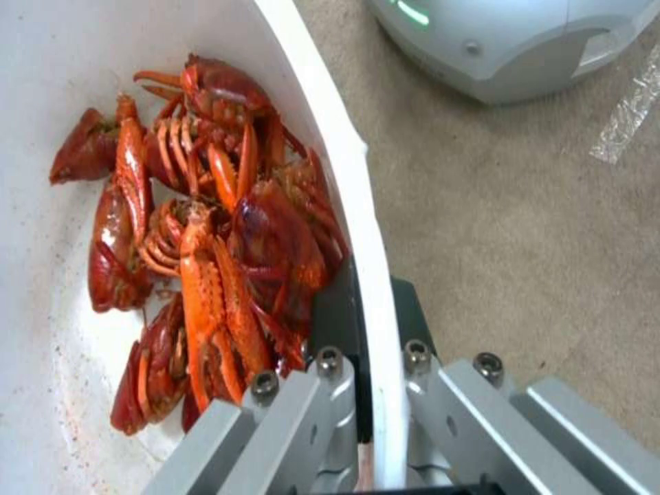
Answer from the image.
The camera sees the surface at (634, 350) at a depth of 57.6cm.
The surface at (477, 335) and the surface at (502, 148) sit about 28.1cm from each other.
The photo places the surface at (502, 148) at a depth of 66.0cm.
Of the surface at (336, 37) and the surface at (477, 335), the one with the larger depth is the surface at (336, 37).
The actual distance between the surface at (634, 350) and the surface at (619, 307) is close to 5.8cm.
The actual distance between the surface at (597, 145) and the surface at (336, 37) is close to 55.3cm.
